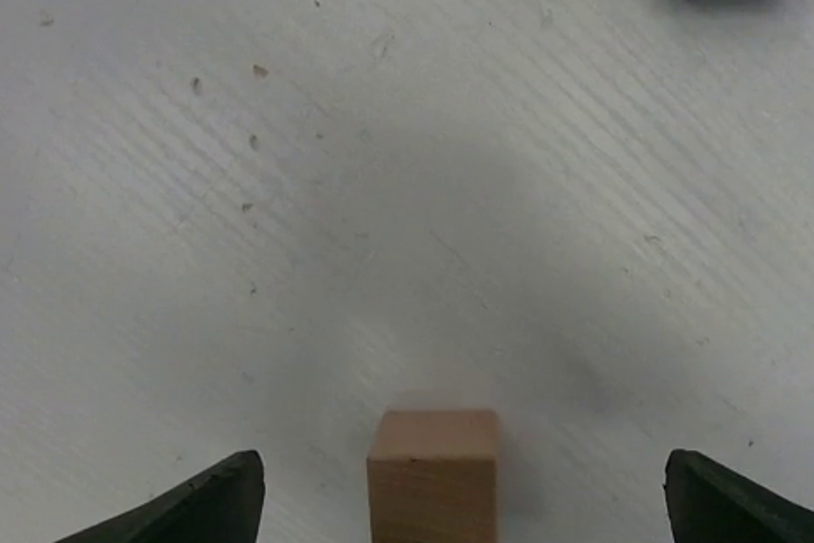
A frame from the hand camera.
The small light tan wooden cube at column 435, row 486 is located 1.1 centimeters from the end effector's fingertips.
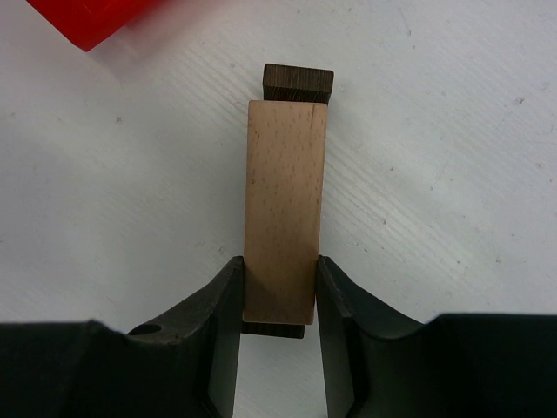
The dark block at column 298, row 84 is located 7.4 centimeters from the end effector's fingertips.
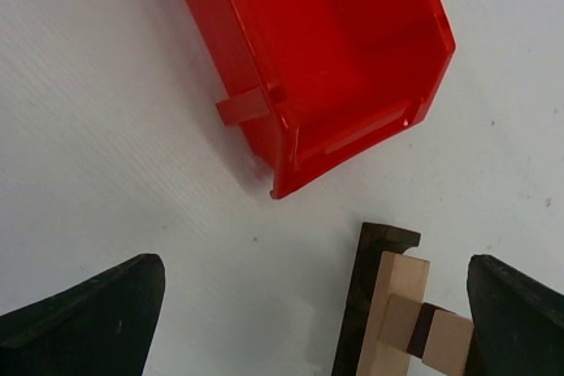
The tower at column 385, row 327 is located 18.0 centimeters from the end effector's fingertips.
